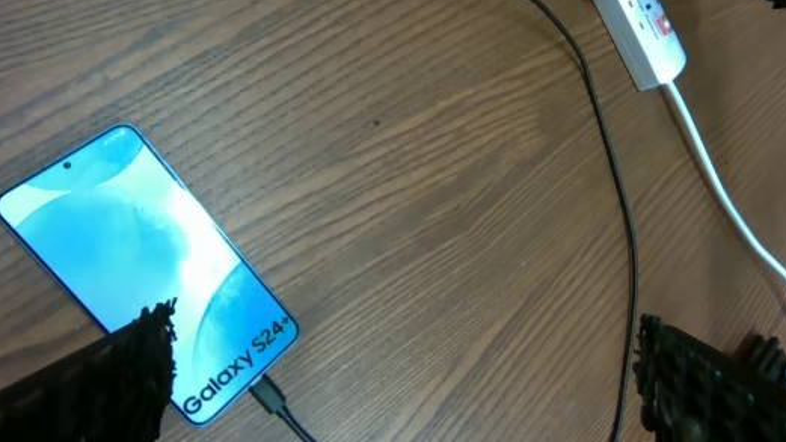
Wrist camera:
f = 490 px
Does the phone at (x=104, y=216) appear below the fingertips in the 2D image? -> No
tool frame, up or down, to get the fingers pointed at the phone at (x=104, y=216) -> Down
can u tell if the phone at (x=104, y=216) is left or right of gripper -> Left
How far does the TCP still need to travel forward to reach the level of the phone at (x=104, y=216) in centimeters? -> 14.6 cm
